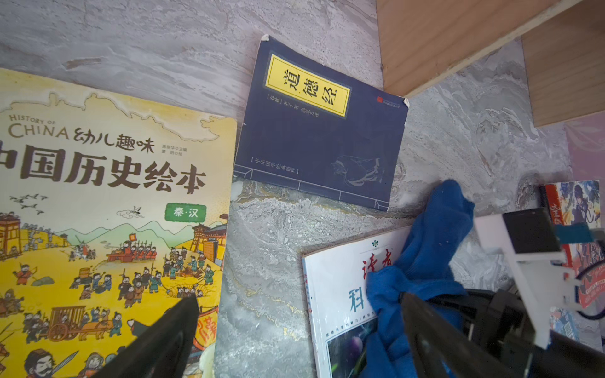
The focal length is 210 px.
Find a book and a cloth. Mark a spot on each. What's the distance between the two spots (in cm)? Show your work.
Book: at (322, 128), depth ≈ 22.9 cm
Cloth: at (419, 274), depth ≈ 23.6 cm
Gap in the image plane ≈ 18.6 cm
Depth gap = 23.6 - 22.9 = 0.7 cm
Straight-line distance = √(gap in the image plane² + depth gap²) = √(18.6² + 0.7²) = 18.6 cm
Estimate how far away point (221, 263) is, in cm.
18.1
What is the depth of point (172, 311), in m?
0.08
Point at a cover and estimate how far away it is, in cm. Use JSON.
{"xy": [343, 317], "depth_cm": 22.7}
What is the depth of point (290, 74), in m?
0.22
